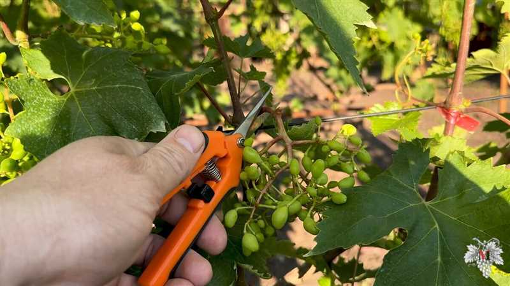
Operator: Find the distance between the grape cluster located at (296, 184) and the camera. Measure in inches.
Robot: 22.9 in
Operator: Find the distance between the red plastic clip located at (459, 119) and the camera. Measure in inches.
Robot: 27.9 in
Operator: Find the distance between the spot at (493, 233) and the camera. Measure in inches.
Robot: 22.6 in
Operator: Find the distance between the grape stem located at (214, 103) and the camera. Measure in inches.
Robot: 27.0 in
Operator: Find the distance between the green grape leaf located at (85, 99) and the camera. Measure in inches.
Robot: 24.3 in
Operator: Find the distance between the metal blade located at (252, 115) and the camera. Measure in inches.
Robot: 25.3 in
